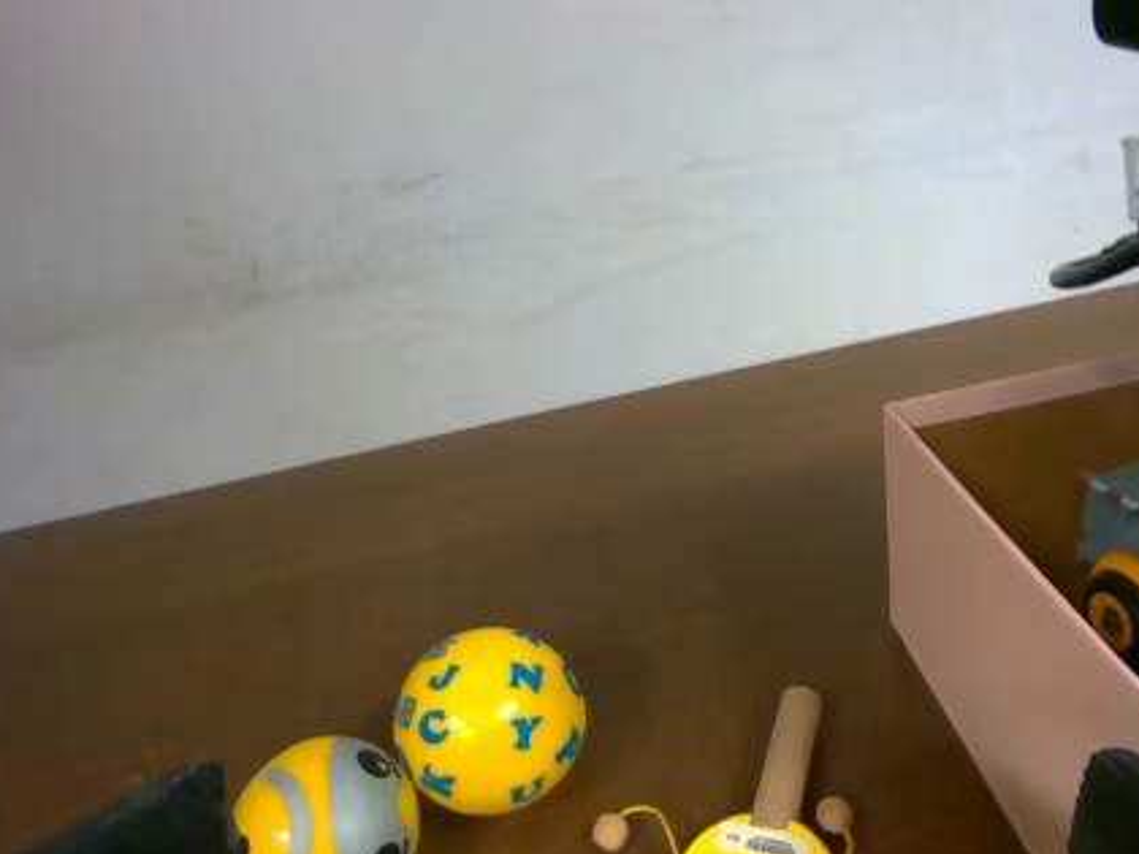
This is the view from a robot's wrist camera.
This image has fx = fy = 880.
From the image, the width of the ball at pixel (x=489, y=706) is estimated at 61 mm.
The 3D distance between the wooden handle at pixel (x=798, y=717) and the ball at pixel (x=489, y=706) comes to 109 mm.
